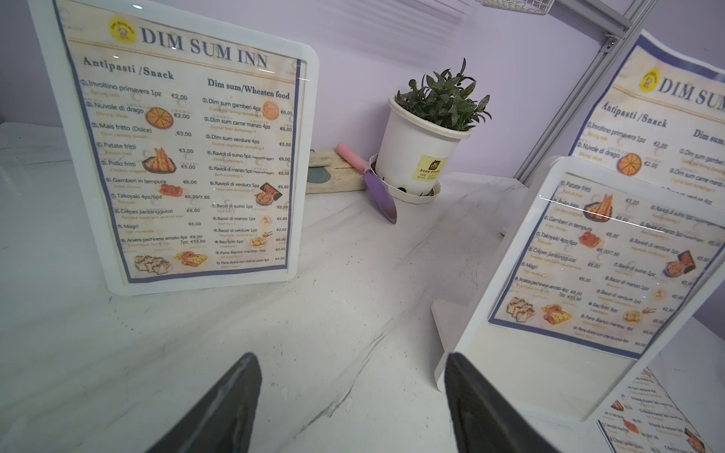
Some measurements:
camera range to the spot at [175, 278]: 24.4 cm
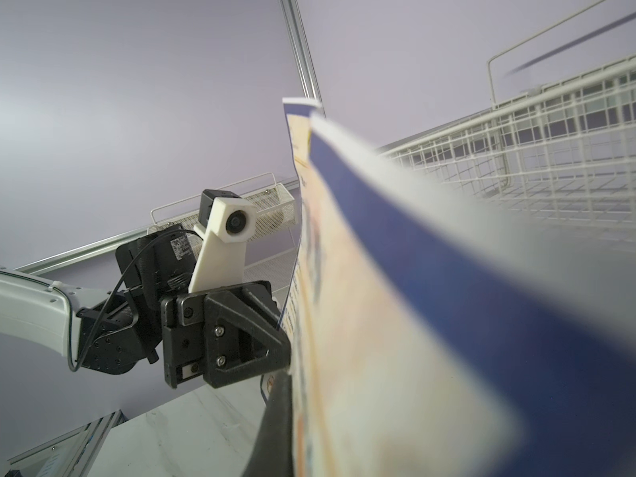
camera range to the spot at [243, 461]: 44.6 cm
